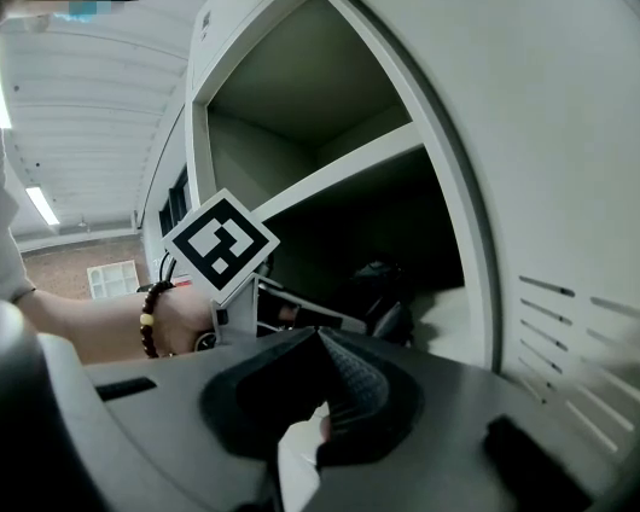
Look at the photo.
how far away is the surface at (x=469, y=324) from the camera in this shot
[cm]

about 17.8 centimeters

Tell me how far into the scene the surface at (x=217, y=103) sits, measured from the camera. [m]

about 0.220 meters

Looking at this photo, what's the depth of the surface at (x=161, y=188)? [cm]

about 212.4 centimeters

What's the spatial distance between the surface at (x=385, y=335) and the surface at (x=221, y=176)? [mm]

about 321 millimeters

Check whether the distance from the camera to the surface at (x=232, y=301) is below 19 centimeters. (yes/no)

yes

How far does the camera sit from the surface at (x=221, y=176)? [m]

about 0.257 meters

